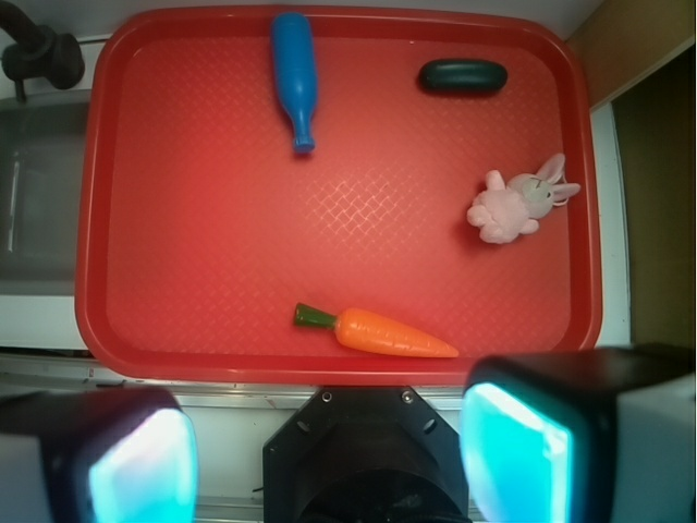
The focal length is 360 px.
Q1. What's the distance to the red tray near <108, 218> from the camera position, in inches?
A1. 11.2 inches or so.

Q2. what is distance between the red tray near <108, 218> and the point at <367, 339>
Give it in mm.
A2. It comes to 228 millimeters.

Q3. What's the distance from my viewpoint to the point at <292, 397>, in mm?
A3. I'd estimate 279 millimeters.

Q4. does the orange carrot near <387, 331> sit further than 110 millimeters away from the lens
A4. Yep

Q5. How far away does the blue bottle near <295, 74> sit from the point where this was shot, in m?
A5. Somewhere near 0.273 meters.

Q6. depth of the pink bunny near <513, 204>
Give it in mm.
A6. Somewhere near 256 millimeters.

